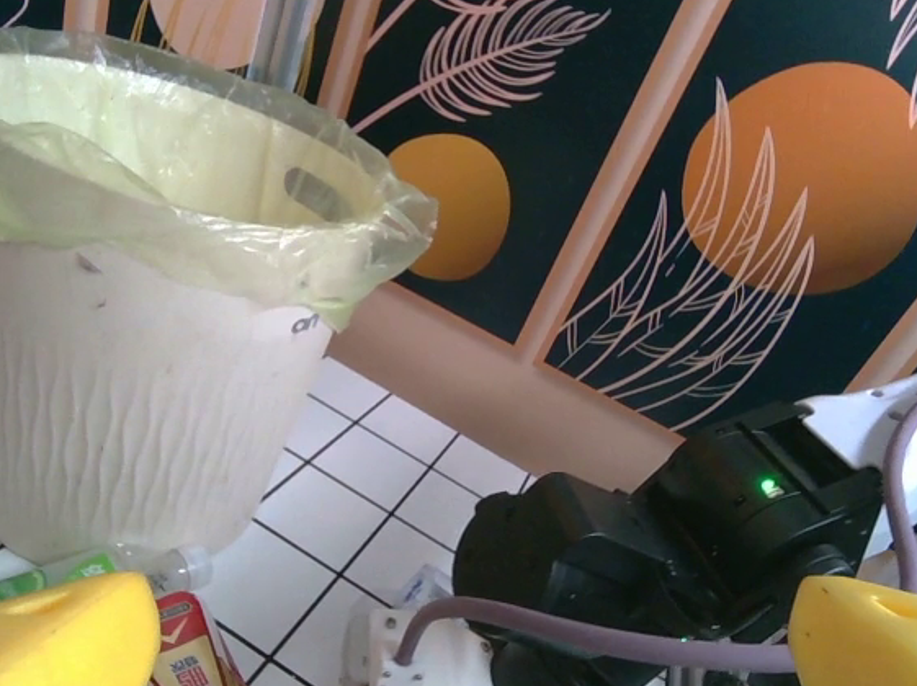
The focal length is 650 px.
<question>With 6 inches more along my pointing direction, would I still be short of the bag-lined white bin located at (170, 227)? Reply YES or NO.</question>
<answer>YES.</answer>
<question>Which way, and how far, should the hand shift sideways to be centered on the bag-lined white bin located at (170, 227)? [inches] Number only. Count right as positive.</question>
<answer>-5.8</answer>
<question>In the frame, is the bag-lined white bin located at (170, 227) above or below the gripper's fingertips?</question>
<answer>Above.</answer>
